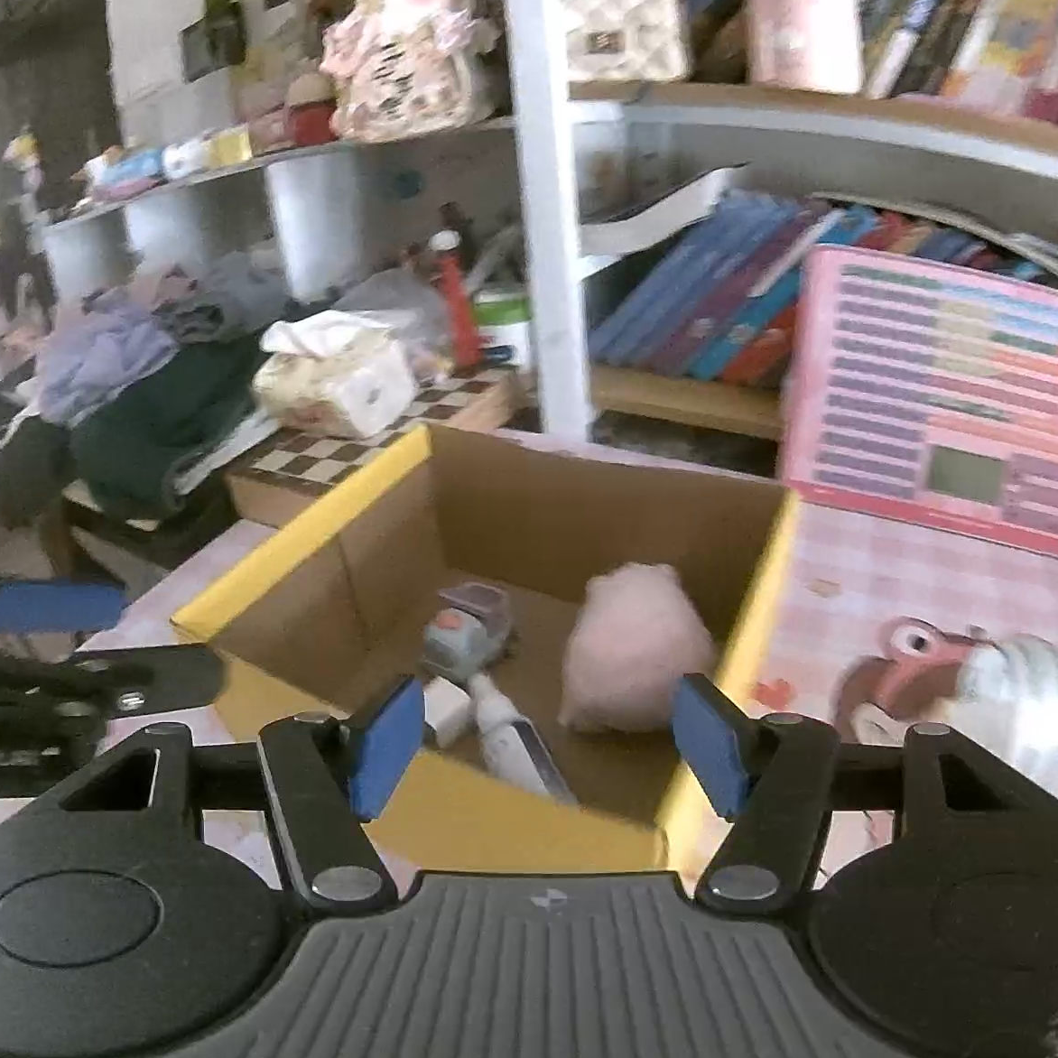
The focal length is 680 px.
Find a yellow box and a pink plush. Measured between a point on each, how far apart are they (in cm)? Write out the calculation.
Yellow box: at (319, 620), depth ~ 37.4 cm
Pink plush: at (639, 636), depth ~ 32.5 cm
Gap across the image ~ 17.7 cm
Depth gap = 37.4 - 32.5 = 4.9 cm
Distance = sqrt(gap across the image**2 + depth gap**2) = sqrt(17.7**2 + 4.9**2) = 18.4 cm
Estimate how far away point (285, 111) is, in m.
0.665
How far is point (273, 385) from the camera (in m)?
0.558
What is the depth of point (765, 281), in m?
0.564
